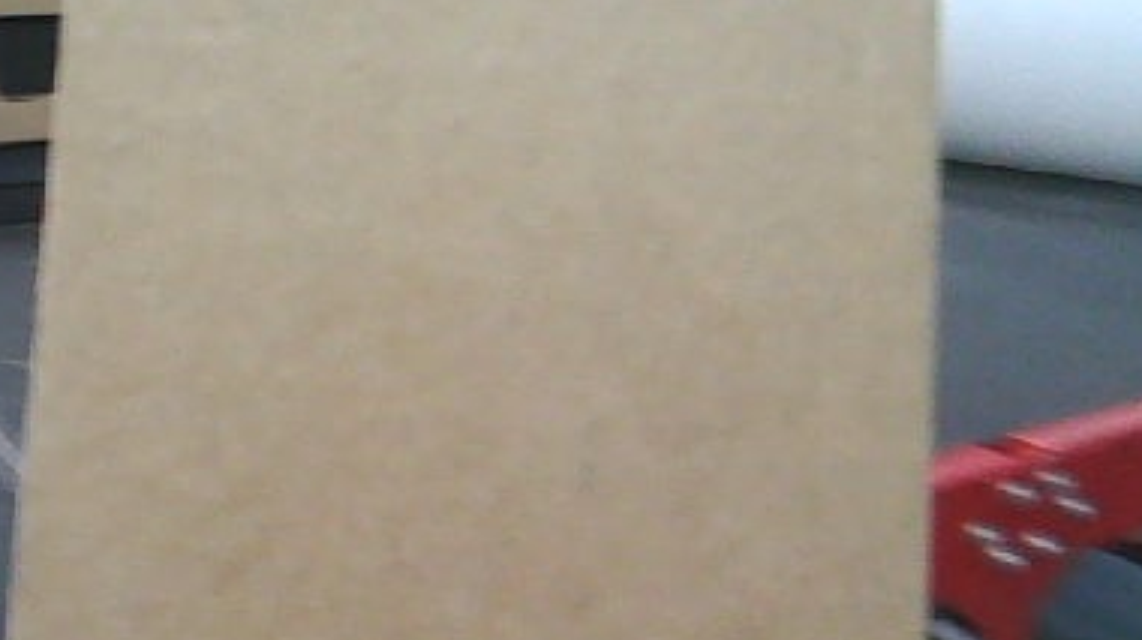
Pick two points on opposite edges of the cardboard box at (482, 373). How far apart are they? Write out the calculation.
Actual span ≈ 5.1 cm
Opposite edges: (33, 362), (931, 384)
Span in the image = sqrt((931 - 33)^2 + (384 - 362)^2) = 898 px
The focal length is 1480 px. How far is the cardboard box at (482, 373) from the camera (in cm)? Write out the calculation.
Depth = focal length * actual span / span in the image = 1480 * 5.1 / 898 = 8.4 cm
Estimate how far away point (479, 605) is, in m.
0.083
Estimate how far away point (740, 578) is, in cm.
8.3
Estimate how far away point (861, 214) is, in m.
0.084
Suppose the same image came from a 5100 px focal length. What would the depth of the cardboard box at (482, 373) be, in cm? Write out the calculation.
Depth = focal length * actual span / span in the image = 5100 * 5.1 / 898 = 29.0 cm
